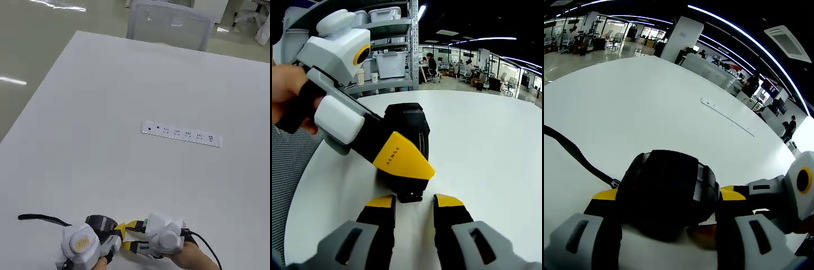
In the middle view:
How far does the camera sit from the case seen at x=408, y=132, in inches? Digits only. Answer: 4.0
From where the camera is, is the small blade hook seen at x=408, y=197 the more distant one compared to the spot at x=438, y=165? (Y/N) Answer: N
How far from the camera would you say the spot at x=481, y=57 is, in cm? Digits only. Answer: 397.2
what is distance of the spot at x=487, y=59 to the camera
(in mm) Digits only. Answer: 3553
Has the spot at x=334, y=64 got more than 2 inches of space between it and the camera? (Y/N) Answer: Y
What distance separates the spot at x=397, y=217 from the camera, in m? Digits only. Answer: 0.104
